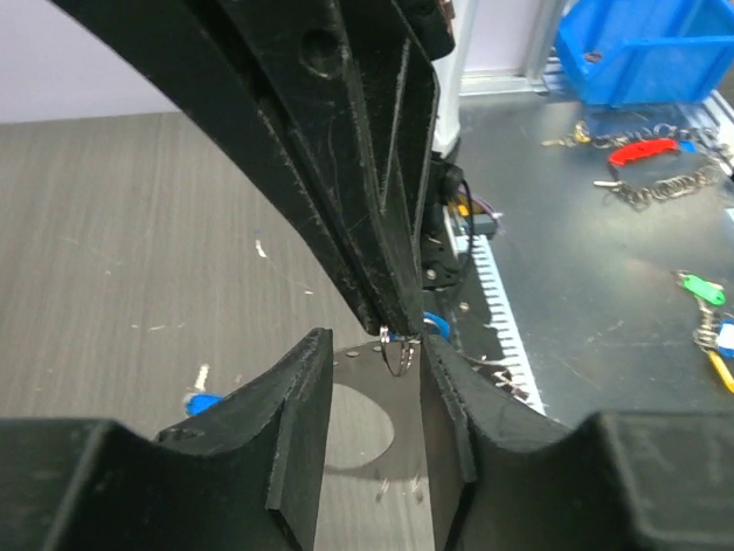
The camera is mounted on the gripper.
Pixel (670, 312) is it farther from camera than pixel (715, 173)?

Nope

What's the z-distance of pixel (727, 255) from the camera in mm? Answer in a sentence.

The depth of pixel (727, 255) is 617 mm.

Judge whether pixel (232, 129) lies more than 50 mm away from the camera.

Yep

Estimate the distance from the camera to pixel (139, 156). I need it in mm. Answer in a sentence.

The depth at pixel (139, 156) is 721 mm.

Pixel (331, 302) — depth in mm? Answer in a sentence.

The z-distance from the camera to pixel (331, 302) is 581 mm.

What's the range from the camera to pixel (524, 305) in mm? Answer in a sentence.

The estimated depth of pixel (524, 305) from the camera is 576 mm.

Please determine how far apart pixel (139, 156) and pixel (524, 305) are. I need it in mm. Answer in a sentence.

A string stretched from pixel (139, 156) to pixel (524, 305) would measure 561 mm.

